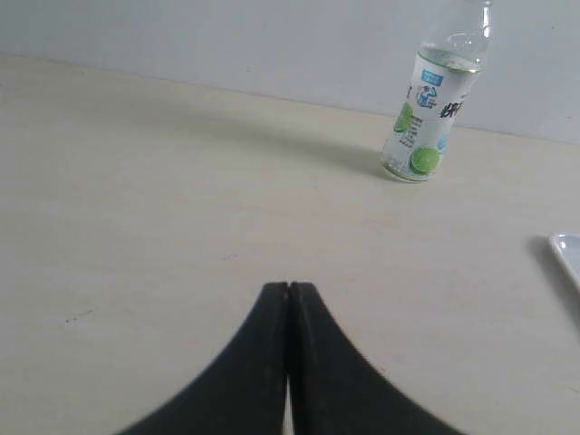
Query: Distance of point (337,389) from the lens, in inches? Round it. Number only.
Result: 3
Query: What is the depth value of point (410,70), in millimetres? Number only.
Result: 647
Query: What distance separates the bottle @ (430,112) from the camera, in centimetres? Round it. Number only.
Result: 49
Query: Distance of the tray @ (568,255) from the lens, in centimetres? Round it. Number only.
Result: 46
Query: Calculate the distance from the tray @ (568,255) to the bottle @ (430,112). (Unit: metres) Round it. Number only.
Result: 0.20
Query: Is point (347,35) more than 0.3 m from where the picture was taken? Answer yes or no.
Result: Yes
